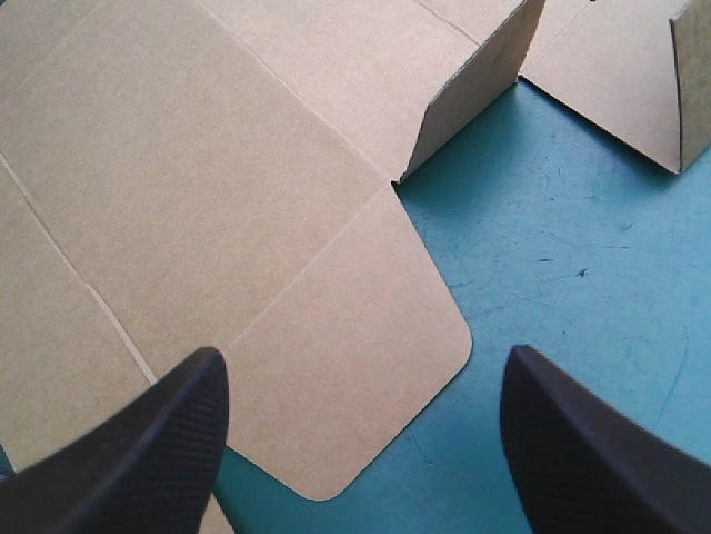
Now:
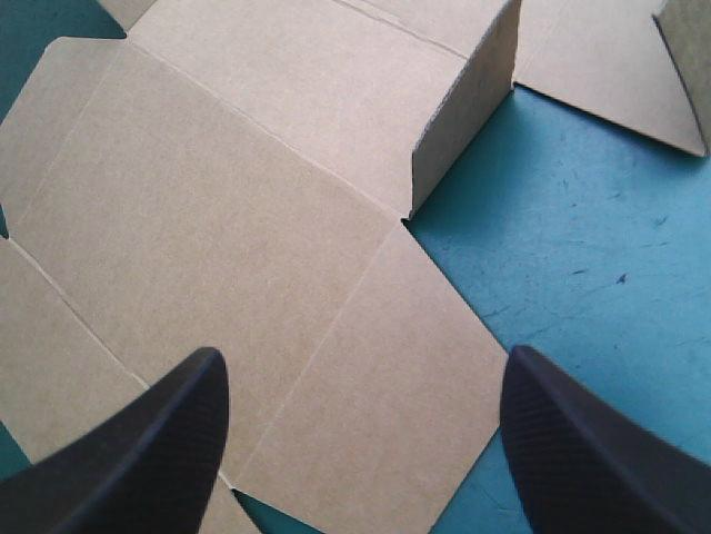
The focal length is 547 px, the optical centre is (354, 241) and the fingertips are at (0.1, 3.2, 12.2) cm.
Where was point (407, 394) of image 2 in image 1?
[364, 344]
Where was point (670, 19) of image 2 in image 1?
[684, 27]
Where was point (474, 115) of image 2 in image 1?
[481, 94]
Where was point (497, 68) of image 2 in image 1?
[512, 53]
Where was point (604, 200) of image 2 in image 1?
[580, 200]
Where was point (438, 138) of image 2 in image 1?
[447, 105]
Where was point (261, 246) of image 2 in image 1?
[247, 183]
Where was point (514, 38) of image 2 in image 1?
[533, 28]
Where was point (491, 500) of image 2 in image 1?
[422, 453]
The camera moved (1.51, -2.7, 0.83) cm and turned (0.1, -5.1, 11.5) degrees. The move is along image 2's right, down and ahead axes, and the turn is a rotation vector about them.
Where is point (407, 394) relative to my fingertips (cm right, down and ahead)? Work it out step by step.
Same point in image 1: (364, 344)
Lens distortion: small
Corrected for the turn = (364, 344) rotated by (-0.1, 5.1, -11.5) degrees = (433, 337)
Shift in y = 337 - 394 = -57 px
Pixels from centre = 337 - 241 = 96 px
Depth = (focal length * move down - pixels from centre * move ahead) / shift = (547 * (-2.7) - 96 * 0.83) / (-57) = (-1476.9 - 79.68) / (-57) = -1556.58 / (-57) = 27.3 cm
Right of the camera = (x - centre x) * depth / focal length = (407 - 354) * 27.3 / 547 = 2.6 cm
Down from the camera = (y - centre y) * depth / focal length = (394 - 241) * 27.3 / 547 = 7.6 cm
From the fingertips = (right, down, depth) - fingertips = (2.6, 7.6, 27.3) - (0.1, 3.2, 12.2) = (2.5, 4.4, 15.1) cm
Between the fingers? no
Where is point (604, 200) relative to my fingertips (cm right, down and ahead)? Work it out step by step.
Same point in image 1: (580, 200)
Lens distortion: small
Corrected for the turn = (580, 200) rotated by (-0.1, 5.1, -11.5) degrees = (626, 148)
Shift in y = 148 - 200 = -52 px
Pixels from centre = 148 - 241 = -93 px
Depth = (focal length * move down - pixels from centre * move ahead) / shift = (547 * (-2.7) - (-93) * 0.83) / (-52) = (-1476.9 - (-77.19)) / (-52) = -1399.71 / (-52) = 26.9 cm
Right of the camera = (x - centre x) * depth / focal length = (604 - 354) * 26.9 / 547 = 12.3 cm
Down from the camera = (y - centre y) * depth / focal length = (200 - 241) * 26.9 / 547 = -2.0 cm
From the fingertips = (right, down, depth) - fingertips = (12.3, -2.0, 26.9) - (0.1, 3.2, 12.2) = (12.2, -5.2, 14.7) cm
Between the fingers? no
